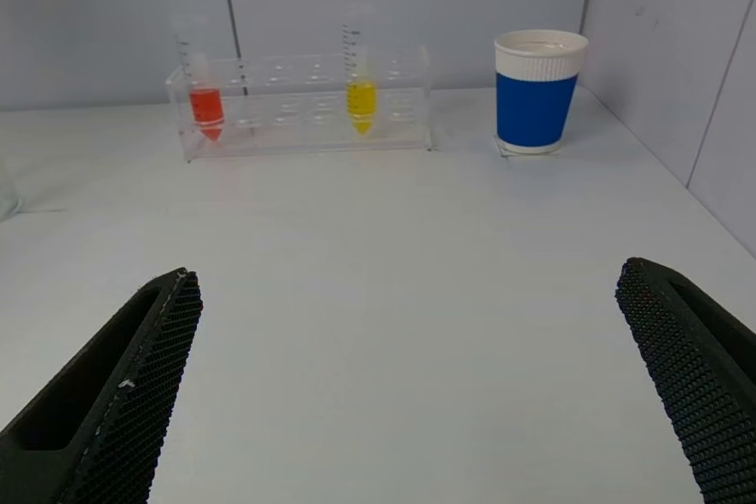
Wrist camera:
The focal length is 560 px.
1. Would you mind estimating how wide the blue-and-white ribbed paper cup at pixel (538, 55) is?
(A) 15 mm (B) 63 mm (C) 24 mm (D) 39 mm
B
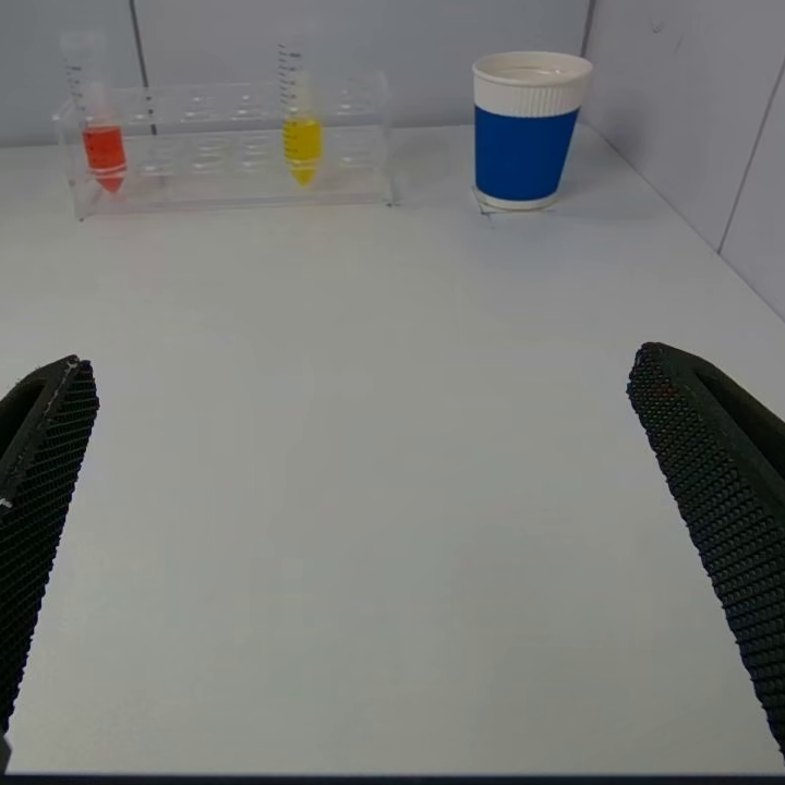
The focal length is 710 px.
2. Would you mind estimating how wide the cup at pixel (528, 83) is?
(A) 10 mm (B) 34 mm (C) 62 mm (D) 19 mm
C
